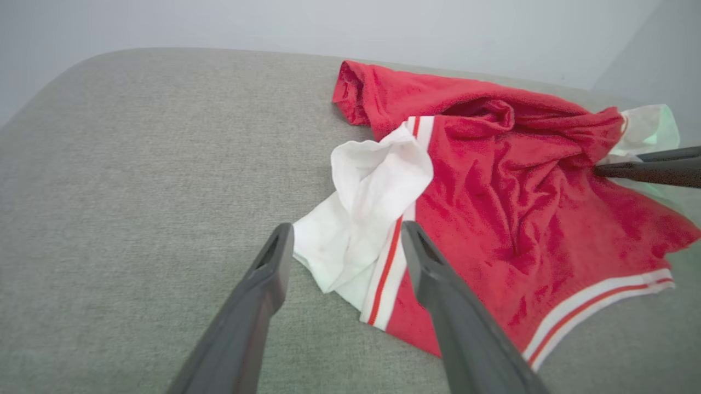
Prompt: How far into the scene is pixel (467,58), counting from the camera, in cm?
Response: 57.2

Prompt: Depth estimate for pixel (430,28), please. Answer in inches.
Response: 20.2

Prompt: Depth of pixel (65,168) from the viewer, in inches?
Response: 7.8

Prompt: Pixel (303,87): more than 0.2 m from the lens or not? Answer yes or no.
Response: Yes

